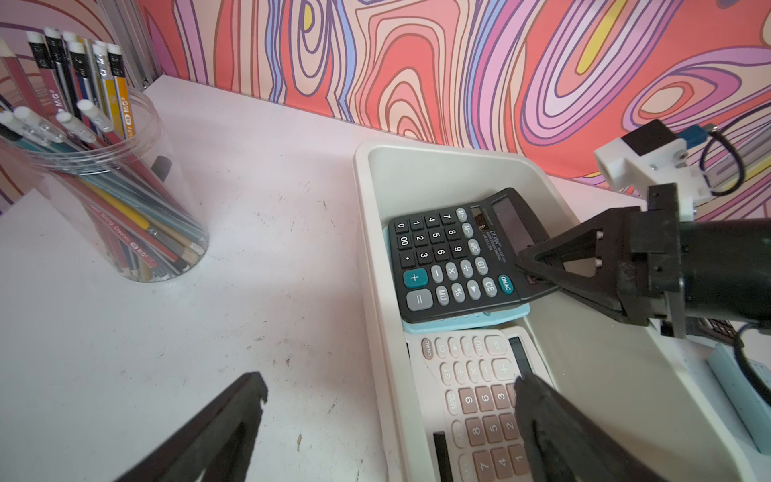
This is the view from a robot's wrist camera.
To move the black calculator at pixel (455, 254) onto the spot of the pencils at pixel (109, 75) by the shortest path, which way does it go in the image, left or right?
Left.

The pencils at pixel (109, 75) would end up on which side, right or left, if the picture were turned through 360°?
Left.

